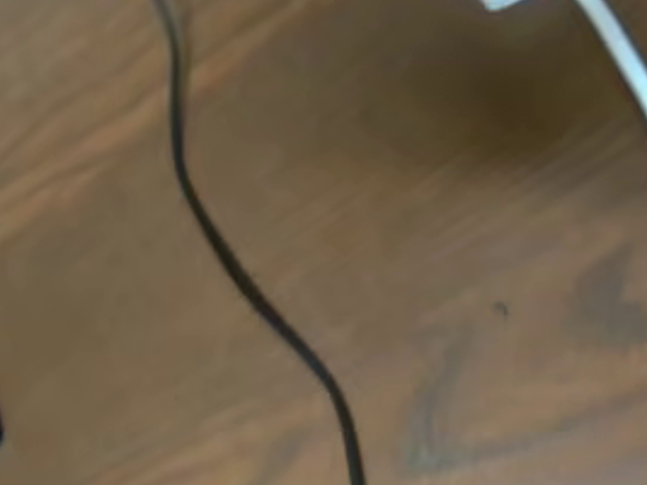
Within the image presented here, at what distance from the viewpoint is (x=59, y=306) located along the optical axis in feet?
1.374

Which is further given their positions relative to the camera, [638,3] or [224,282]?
[224,282]

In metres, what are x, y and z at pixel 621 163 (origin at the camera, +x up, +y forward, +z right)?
(0.032, 0.334, 0.121)

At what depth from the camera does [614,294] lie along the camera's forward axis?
12.78 inches

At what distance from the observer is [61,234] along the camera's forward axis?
1.406ft

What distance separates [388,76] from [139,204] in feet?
0.480

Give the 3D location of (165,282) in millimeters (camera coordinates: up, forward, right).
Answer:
(-20, 398, -81)

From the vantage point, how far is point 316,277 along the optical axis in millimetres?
370

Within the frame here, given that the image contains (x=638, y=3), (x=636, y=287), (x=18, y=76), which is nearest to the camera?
(x=636, y=287)

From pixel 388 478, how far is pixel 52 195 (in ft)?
0.800

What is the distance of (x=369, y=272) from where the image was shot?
36.1cm

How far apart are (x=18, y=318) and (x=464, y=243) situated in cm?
24.8

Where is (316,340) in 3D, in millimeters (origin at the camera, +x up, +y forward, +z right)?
(-45, 364, -4)

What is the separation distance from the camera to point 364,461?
34.4 centimetres

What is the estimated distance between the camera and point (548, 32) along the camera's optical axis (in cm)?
35.7

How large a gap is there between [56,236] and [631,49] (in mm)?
301

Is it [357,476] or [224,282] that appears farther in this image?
[224,282]

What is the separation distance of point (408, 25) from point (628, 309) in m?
0.163

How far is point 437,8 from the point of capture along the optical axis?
378mm

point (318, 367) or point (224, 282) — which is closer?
point (318, 367)

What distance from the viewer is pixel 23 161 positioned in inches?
17.74

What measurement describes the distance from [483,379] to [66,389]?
0.216 meters

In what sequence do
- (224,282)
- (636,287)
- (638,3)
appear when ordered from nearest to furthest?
(636,287)
(638,3)
(224,282)
